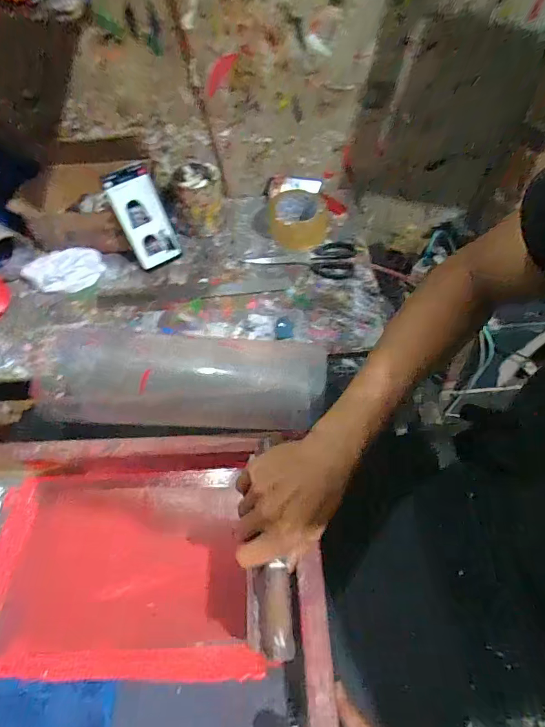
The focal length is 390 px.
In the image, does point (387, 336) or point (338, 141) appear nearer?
point (387, 336)

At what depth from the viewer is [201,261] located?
2.292 feet

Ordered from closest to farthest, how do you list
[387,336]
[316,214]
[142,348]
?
1. [387,336]
2. [142,348]
3. [316,214]

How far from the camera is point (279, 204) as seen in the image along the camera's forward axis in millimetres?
724

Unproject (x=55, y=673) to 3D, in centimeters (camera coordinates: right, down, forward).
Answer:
(-21.5, 30.7, 38.9)

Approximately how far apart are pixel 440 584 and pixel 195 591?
287 mm

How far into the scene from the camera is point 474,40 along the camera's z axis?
0.610 m

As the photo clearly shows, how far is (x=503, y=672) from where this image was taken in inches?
15.63

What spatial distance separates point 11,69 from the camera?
0.588 metres

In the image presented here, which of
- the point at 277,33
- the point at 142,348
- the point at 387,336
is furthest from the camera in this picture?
the point at 277,33

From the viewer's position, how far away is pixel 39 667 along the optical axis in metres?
0.391

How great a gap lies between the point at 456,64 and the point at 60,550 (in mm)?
913

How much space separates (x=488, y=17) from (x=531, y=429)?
60.6 centimetres

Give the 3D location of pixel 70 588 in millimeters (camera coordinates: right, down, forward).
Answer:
(-224, 250, 435)

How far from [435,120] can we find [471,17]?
15.6 centimetres

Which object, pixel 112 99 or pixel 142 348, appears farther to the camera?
pixel 112 99

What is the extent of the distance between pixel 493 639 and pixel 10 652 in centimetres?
50.1

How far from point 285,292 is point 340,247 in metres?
0.138

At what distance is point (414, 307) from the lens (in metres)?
0.416

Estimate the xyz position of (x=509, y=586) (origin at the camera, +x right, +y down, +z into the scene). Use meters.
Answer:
(0.268, 0.252, 0.443)

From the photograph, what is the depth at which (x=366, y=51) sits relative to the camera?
606 millimetres

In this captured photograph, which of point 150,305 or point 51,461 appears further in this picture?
point 150,305

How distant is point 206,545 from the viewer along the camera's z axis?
1.482 ft
